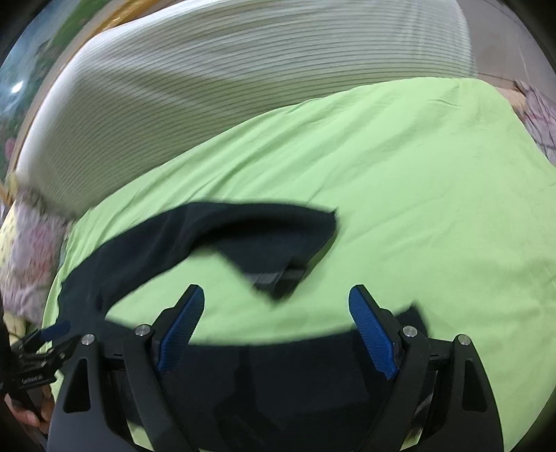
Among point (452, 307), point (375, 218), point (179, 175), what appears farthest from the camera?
point (179, 175)

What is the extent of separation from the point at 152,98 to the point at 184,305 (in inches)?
17.58

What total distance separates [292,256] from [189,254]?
161 millimetres

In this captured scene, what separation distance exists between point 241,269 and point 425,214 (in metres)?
0.194

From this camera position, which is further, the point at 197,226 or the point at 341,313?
the point at 197,226

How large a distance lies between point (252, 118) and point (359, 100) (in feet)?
0.642

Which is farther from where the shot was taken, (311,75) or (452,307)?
(311,75)

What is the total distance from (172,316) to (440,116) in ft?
1.338

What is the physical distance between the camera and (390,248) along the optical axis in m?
0.172

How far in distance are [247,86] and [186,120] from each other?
0.482ft

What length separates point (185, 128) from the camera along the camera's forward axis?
1.285 ft

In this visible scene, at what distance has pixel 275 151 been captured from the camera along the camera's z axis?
0.327m

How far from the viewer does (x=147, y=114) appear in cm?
35.4

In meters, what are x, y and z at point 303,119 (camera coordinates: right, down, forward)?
(0.046, -0.186, 0.326)

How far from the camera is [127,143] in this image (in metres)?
0.398

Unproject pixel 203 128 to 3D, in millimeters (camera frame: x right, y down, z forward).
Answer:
(-151, -210, 390)

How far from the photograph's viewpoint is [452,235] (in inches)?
5.87

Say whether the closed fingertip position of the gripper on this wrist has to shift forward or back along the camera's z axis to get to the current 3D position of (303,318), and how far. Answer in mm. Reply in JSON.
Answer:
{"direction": "forward", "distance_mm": 41}

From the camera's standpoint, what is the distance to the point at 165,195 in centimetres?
39.4

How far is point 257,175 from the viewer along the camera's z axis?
32.1 centimetres

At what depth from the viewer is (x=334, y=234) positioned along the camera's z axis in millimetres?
206

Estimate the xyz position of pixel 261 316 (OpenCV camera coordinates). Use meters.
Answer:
(-0.014, 0.081, 0.190)

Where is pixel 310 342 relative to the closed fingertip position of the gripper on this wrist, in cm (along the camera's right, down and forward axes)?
(2.5, 4.9, 1.6)

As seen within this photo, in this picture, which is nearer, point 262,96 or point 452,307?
point 452,307

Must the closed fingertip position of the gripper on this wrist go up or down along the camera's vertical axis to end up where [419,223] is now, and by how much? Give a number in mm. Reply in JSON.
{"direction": "up", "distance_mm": 42}

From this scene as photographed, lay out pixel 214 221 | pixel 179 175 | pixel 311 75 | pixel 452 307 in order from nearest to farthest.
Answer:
pixel 452 307
pixel 214 221
pixel 311 75
pixel 179 175

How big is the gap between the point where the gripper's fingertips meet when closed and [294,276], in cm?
6.0
